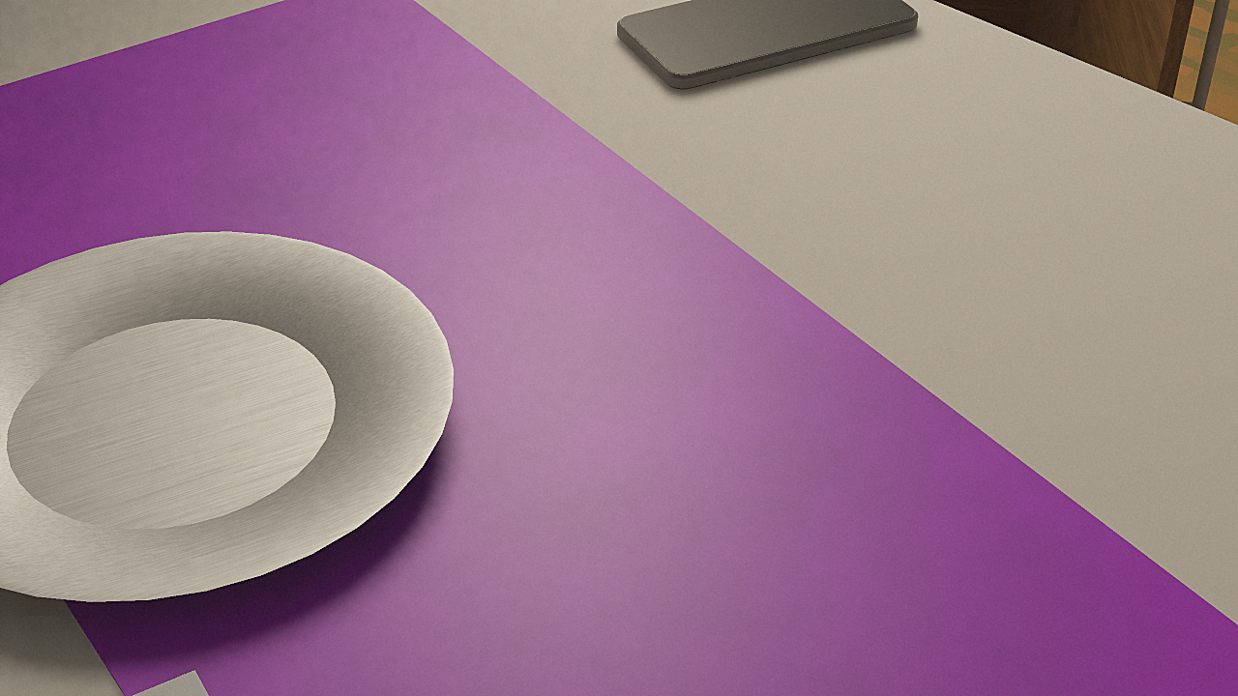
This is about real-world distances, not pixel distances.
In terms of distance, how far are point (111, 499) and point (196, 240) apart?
14.5cm

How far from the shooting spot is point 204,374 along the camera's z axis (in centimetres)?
69.3

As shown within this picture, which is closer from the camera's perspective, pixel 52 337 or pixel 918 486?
pixel 918 486

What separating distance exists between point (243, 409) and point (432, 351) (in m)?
0.074

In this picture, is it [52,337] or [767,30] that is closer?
[52,337]

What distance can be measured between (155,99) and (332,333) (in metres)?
0.223

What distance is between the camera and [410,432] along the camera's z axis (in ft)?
2.139

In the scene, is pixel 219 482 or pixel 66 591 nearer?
pixel 66 591

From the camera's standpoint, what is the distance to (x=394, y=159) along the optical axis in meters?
0.821

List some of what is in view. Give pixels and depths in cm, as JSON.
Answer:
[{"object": "plate", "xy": [204, 411], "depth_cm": 67.6}]

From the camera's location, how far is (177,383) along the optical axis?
0.689 m

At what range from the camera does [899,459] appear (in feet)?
2.166

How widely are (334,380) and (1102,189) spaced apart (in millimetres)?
354

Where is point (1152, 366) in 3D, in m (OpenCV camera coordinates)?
(0.209, 0.007, 0.704)

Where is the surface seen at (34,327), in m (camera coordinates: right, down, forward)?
(-0.229, -0.008, 0.706)

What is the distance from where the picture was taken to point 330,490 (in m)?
0.631

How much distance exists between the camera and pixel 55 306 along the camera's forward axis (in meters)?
0.715

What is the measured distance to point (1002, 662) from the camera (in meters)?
0.583
